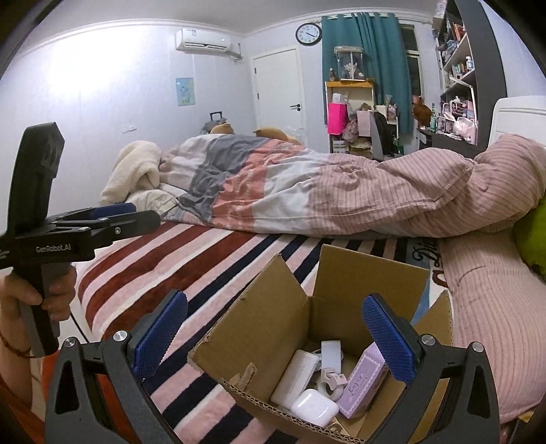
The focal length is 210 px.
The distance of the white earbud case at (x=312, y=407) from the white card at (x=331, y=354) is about 8.3 centimeters.
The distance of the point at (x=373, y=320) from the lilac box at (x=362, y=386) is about 16.4 centimeters.
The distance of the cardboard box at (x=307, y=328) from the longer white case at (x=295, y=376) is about 7.0 centimeters.
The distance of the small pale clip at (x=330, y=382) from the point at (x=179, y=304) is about 21.2 centimeters.
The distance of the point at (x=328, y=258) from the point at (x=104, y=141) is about 237.5 centimeters.
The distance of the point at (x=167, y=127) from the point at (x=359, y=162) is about 230.7 centimeters.
